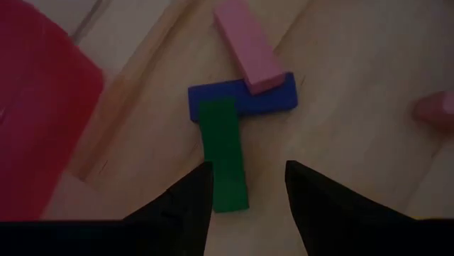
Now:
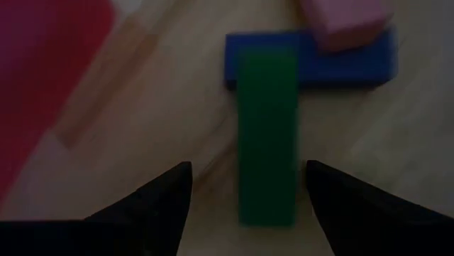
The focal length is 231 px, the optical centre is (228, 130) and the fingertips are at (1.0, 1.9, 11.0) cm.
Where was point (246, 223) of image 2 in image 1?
[218, 211]
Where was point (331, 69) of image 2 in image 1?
[258, 104]
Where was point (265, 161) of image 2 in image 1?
[223, 170]
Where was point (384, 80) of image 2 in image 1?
[293, 106]
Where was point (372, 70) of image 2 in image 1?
[283, 102]
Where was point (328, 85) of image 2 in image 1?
[258, 113]
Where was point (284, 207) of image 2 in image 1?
[239, 197]
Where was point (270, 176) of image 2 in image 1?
[228, 179]
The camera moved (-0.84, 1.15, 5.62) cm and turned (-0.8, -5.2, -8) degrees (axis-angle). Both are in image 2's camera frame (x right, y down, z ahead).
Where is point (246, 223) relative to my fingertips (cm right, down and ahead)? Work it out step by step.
Match in image 1: (218, 211)
Lens distortion: small
Without the rotation = (218, 211) rotated by (0.8, 5.2, 8) degrees = (228, 207)
Shift in x = 228 - 246 = -18 px
Pixels from centre = 228 - 228 = 0 px
Depth = (focal length * move right - pixels from centre * move ahead) / shift = (231 * (-0.84) - 0 * 5.62) / (-18) = (-194.04 - 0) / (-18) = -194.04 / (-18) = 10.8 cm
Right of the camera = (x - centre x) * depth / focal length = (246 - 228) * 10.8 / 231 = 0.8 cm
Down from the camera = (y - centre y) * depth / focal length = (223 - 130) * 10.8 / 231 = 4.3 cm
From the fingertips = (right, down, depth) - fingertips = (0.8, 4.3, 10.8) - (1.0, 1.9, 11.0) = (-0.2, 2.4, -0.2) cm
If I closed now, would that point be between the fingertips? no
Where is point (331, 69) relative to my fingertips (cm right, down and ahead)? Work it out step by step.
Match in image 1: (258, 104)
Lens distortion: small
Without the rotation = (258, 104) rotated by (0.8, 5.2, 8) degrees = (283, 106)
Shift in x = 283 - 331 = -48 px
Pixels from centre = 283 - 228 = 55 px
Depth = (focal length * move right - pixels from centre * move ahead) / shift = (231 * (-0.84) - 55 * 5.62) / (-48) = (-194.04 - 309.1) / (-48) = -503.14 / (-48) = 10.5 cm
Right of the camera = (x - centre x) * depth / focal length = (331 - 228) * 10.5 / 231 = 4.7 cm
Down from the camera = (y - centre y) * depth / focal length = (69 - 130) * 10.5 / 231 = -2.8 cm
From the fingertips = (right, down, depth) - fingertips = (4.7, -2.8, 10.5) - (1.0, 1.9, 11.0) = (3.7, -4.7, -0.5) cm
If I closed now, would that point be between the fingertips? no
